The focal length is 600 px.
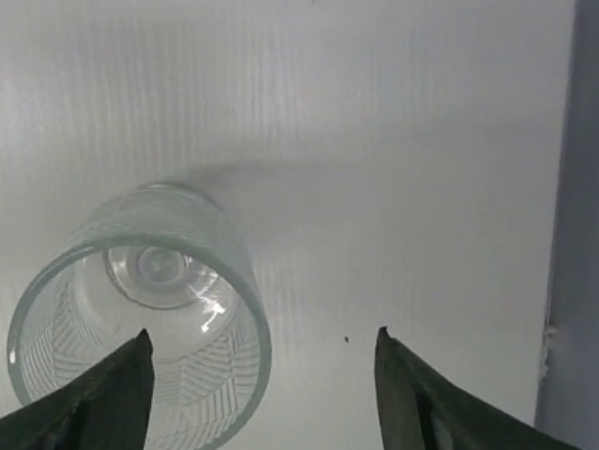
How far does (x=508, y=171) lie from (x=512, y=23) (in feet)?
0.208

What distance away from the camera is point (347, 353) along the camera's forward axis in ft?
0.928

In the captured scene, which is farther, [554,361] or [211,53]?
[554,361]

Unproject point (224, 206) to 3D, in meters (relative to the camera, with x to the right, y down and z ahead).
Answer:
(-0.032, -0.008, 0.257)

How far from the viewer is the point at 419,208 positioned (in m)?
0.272

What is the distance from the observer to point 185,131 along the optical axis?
0.248 meters

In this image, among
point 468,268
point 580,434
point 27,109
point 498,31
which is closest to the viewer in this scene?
point 27,109

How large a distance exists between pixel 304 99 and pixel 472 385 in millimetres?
166

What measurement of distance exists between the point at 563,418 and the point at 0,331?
28.8 centimetres

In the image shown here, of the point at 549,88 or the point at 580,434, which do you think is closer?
the point at 549,88

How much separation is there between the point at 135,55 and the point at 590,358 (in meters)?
0.262

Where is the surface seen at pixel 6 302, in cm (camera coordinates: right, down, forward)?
(-12.7, 3.3, 25.2)

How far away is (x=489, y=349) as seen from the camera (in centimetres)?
29.5

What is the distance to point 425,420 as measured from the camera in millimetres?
94

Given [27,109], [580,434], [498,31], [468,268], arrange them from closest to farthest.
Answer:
1. [27,109]
2. [498,31]
3. [468,268]
4. [580,434]

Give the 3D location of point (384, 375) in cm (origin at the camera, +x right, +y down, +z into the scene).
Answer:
(1.9, 3.4, 13.3)

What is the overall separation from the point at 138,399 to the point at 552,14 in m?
0.235

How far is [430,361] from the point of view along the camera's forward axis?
29.1 cm

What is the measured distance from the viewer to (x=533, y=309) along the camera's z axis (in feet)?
0.966

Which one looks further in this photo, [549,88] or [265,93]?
[549,88]

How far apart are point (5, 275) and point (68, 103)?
7.8 centimetres

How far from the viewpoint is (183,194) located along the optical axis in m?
0.244

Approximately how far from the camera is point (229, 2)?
24.0cm
